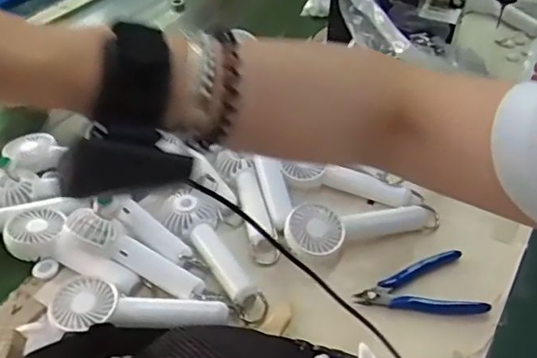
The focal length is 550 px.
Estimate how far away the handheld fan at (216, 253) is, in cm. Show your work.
Edge pixels: (172, 194), (267, 312)
Physical size parallel to the image plane ≈ 14.3 cm
Size in the image = √((267 − 172)² + (312 − 194)²) = 151 px
Distance from the camera = focal length × physical size ÷ size in the image = 550 × 14.3 ÷ 151 = 52.1 cm
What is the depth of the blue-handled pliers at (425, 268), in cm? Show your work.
Edge pixels: (357, 303), (489, 304)
Physical size parallel to the image plane ≈ 12.2 cm
Size in the image = √((489 − 357)² + (304 − 303)²) = 132 px
Distance from the camera = focal length × physical size ÷ size in the image = 550 × 12.2 ÷ 132 = 50.8 cm
